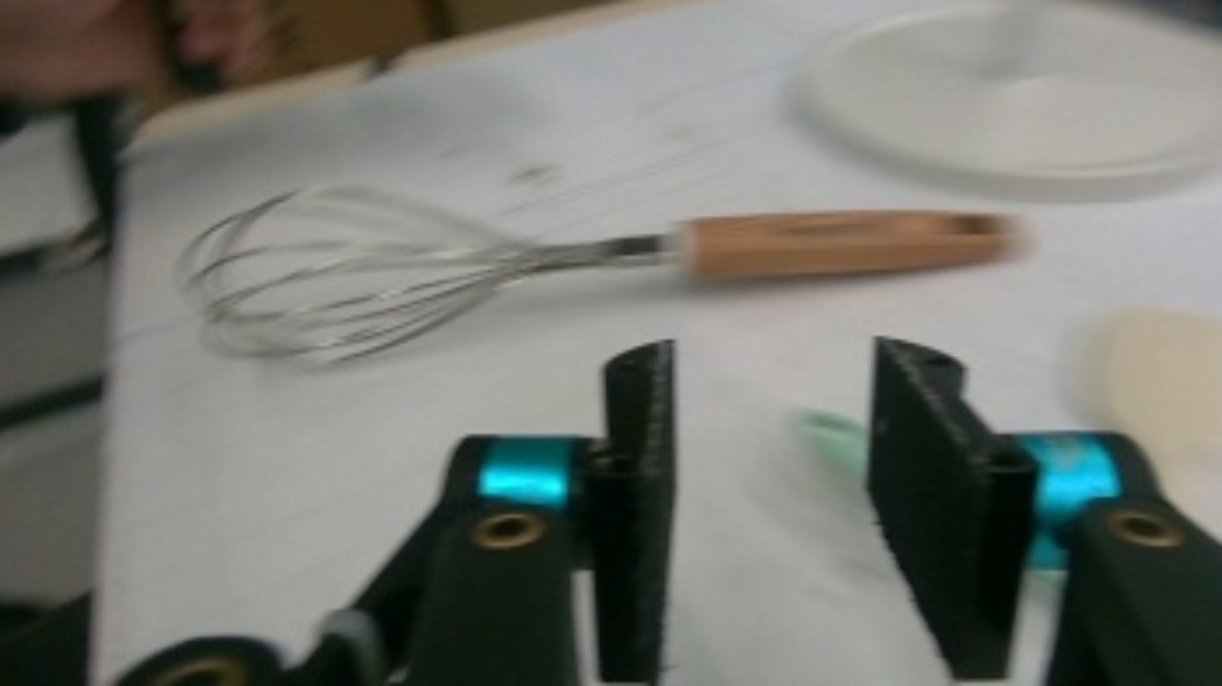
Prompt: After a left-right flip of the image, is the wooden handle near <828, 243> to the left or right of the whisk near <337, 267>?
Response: left

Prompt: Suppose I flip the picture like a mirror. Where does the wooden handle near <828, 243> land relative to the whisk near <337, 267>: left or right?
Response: left

